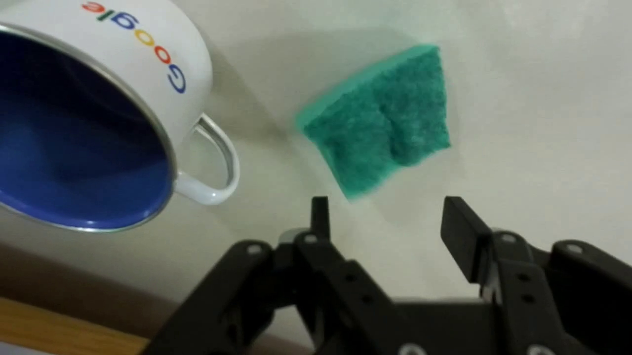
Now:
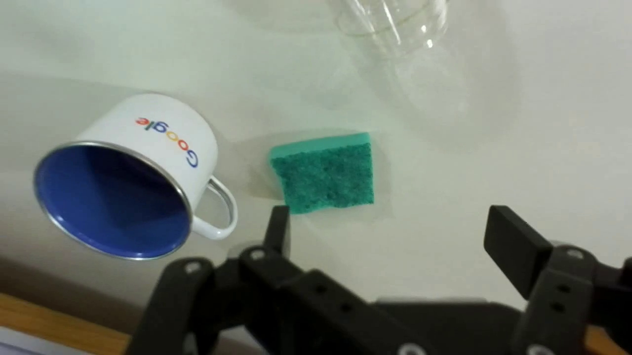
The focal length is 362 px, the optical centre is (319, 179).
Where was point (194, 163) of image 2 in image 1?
[180, 87]
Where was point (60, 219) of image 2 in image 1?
out of view
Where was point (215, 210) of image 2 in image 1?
[205, 162]
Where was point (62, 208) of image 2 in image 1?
out of view
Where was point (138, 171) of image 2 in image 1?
[94, 101]
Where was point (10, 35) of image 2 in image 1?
out of view
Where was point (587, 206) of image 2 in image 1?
out of view
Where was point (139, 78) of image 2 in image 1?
out of view
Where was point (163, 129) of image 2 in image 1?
[129, 24]
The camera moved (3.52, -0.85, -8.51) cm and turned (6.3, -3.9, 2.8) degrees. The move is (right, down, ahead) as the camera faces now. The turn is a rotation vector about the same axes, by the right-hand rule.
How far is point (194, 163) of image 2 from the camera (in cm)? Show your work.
Same point in image 1: (180, 87)
Lens distortion: small
Without the rotation = (180, 87) rotated by (-6.3, 3.9, -2.8) degrees = (207, 136)
Disparity in y = 136 - 163 = -27 px
Pixels from centre = 136 - 179 = -43 px
Depth = (focal length * move down - pixels from centre * move ahead) / disparity = (362 * (-0.85) - (-43) * (-8.51)) / (-27) = (-307.7 - 365.93) / (-27) = -673.63 / (-27) = 24.9 cm
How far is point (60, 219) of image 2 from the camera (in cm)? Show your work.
Same point in image 1: out of view, so can't triangulate
Depth by eye: about 24.2 cm
